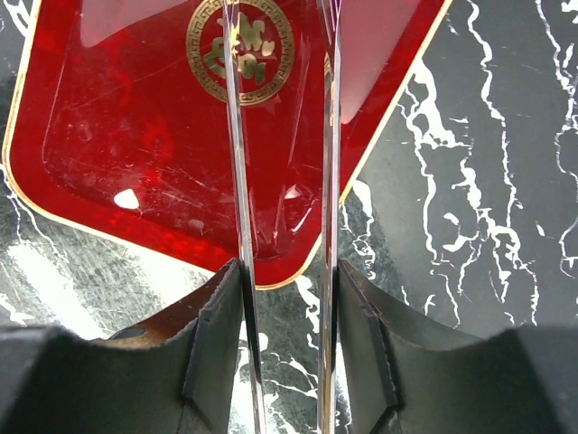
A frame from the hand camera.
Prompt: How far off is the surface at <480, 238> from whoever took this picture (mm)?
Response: Depth: 242 millimeters.

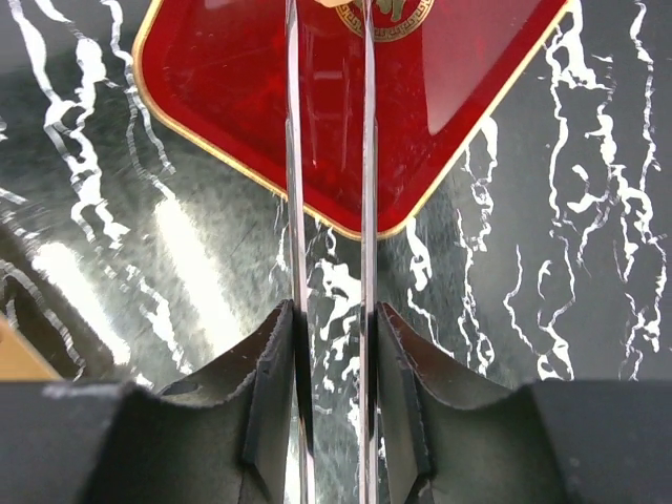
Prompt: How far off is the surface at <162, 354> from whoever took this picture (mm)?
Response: Depth: 288 millimeters.

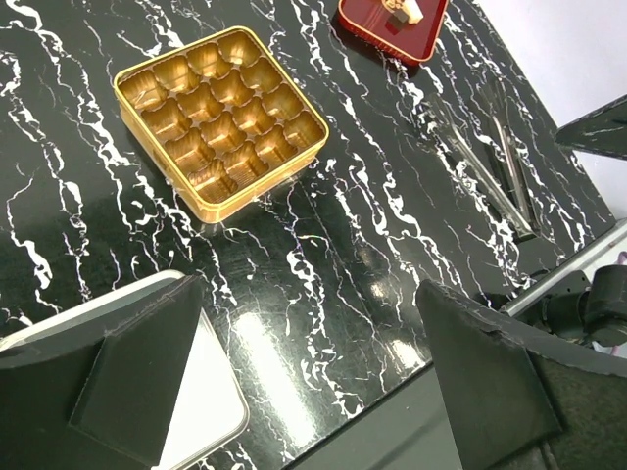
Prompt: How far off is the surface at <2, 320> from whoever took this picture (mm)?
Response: Depth: 356 millimeters.

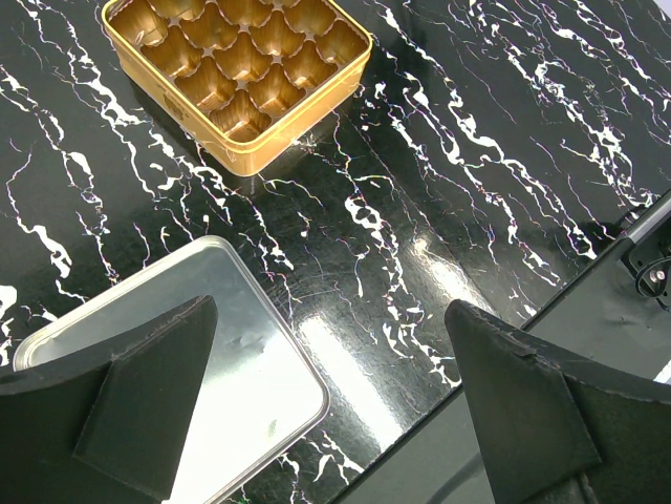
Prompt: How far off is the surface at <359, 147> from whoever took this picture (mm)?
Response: Depth: 421 millimeters.

